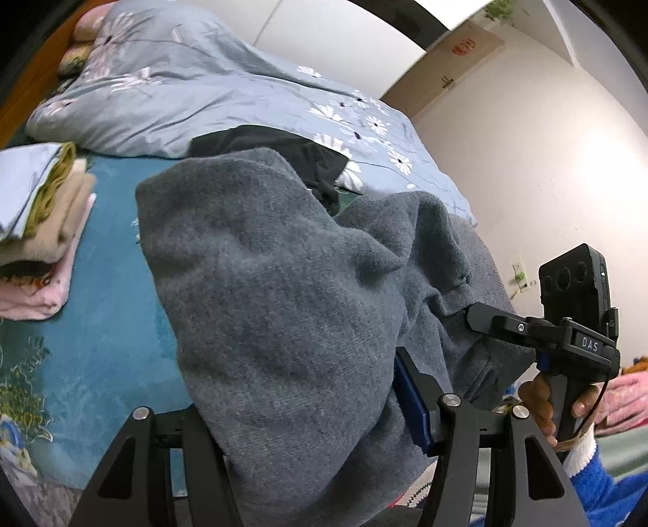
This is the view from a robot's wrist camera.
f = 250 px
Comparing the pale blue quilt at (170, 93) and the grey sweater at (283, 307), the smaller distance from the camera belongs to the grey sweater.
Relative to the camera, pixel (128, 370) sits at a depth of 304 mm.
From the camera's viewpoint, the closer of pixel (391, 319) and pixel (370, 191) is pixel (391, 319).
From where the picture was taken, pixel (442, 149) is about 2058 mm away.
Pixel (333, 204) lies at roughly 641 mm from the camera.
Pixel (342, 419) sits 72 mm from the camera.
